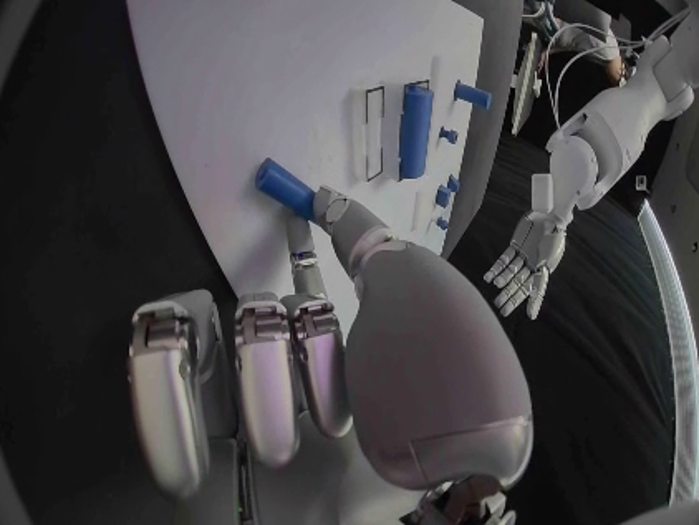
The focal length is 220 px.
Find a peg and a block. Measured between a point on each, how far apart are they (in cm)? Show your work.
Peg: pixel (285, 187), depth ≈ 11.8 cm
Block: pixel (413, 126), depth ≈ 16.1 cm
Gap in the image plane ≈ 10.0 cm
Depth gap = 16.1 - 11.8 = 4.3 cm
Straight-line distance = √(gap in the image plane² + depth gap²) = √(10.0² + 4.3²) = 10.9 cm
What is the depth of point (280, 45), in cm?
9.0
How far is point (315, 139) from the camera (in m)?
0.132
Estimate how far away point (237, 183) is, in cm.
10.7
